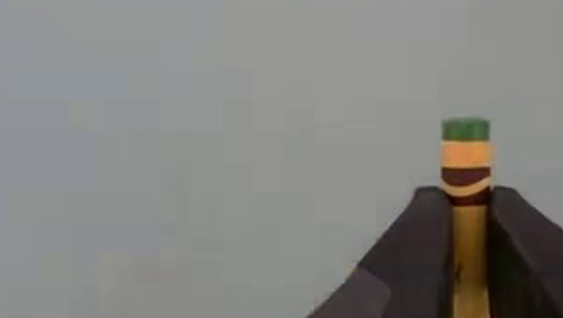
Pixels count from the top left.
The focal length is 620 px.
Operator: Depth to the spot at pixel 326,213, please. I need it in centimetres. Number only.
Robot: 16.9
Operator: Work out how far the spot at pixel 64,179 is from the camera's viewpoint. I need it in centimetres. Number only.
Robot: 18.0
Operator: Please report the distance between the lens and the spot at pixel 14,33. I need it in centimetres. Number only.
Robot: 19.4
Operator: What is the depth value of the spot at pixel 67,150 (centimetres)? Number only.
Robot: 18.2
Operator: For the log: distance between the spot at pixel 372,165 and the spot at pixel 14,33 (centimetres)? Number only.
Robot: 10.9
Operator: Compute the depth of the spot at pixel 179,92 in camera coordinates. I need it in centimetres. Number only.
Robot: 18.3
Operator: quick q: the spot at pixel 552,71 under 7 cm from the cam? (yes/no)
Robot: no
